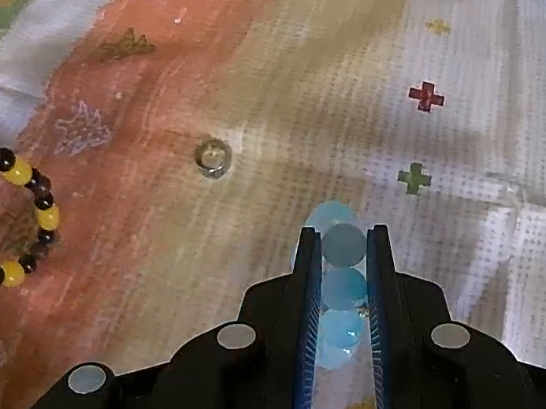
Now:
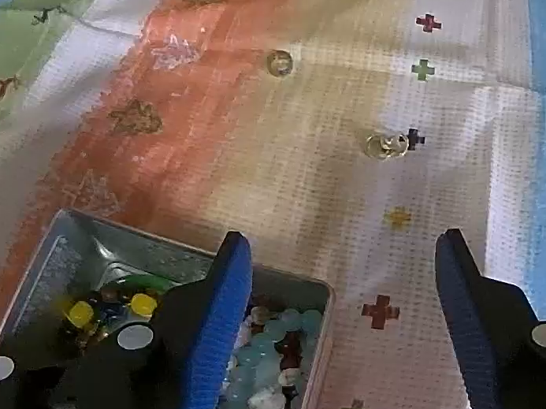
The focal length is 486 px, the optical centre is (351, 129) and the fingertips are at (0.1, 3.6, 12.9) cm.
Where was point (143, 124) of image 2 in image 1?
[36, 239]
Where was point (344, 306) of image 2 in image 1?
out of view
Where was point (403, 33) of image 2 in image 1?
[387, 115]
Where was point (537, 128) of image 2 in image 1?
out of view
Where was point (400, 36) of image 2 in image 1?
[384, 120]
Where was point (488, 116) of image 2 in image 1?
[502, 253]
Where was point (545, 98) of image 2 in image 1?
out of view
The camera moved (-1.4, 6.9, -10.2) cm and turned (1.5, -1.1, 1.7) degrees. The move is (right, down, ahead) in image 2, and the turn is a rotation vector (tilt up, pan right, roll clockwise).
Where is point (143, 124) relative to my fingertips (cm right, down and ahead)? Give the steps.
Same point in image 1: (36, 239)
Lens distortion: too large to triangulate
Depth by eye ≈ 30.6 cm
Right of the camera ≈ -13.9 cm
Down from the camera ≈ -0.3 cm
From the fingertips = (right, down, depth) - fingertips = (-13.9, -0.3, 30.6) - (0.1, 3.6, 12.9) = (-14.0, -3.9, 17.7) cm
Between the fingers? no
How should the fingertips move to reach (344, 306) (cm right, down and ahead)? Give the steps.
Same point in image 1: out of view, so can't triangulate
Depth by eye ≈ 24.0 cm
Right of the camera ≈ -0.3 cm
Down from the camera ≈ 9.2 cm
From the fingertips = (right, down, depth) - fingertips = (-0.3, 9.2, 24.0) - (0.1, 3.6, 12.9) = (-0.4, 5.6, 11.1) cm
Between the fingers? no
